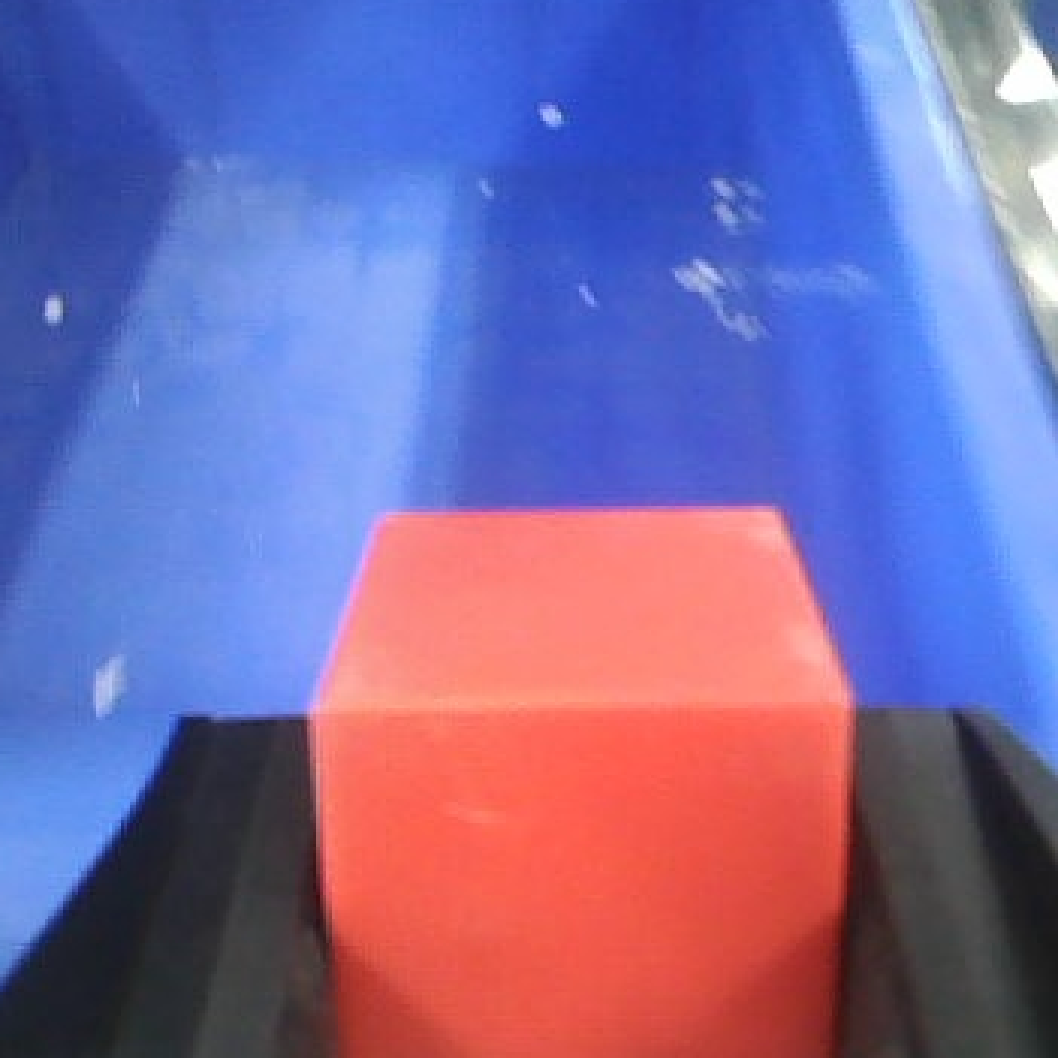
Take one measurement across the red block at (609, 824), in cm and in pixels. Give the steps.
Real size ≈ 3.4 cm
Edges: (318, 824), (848, 824)
Size in pixels = 848 - 318 = 530 px
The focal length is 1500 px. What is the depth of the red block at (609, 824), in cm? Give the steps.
Depth = focal length · real size / size in pixels = 1500 · 3.4 / 530 = 9.6 cm
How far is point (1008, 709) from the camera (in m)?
0.228
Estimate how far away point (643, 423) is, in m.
0.535
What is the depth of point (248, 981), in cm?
8.3
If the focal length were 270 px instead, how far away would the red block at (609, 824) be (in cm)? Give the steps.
Depth = focal length · real size / size in pixels = 270 · 3.4 / 530 = 1.7 cm
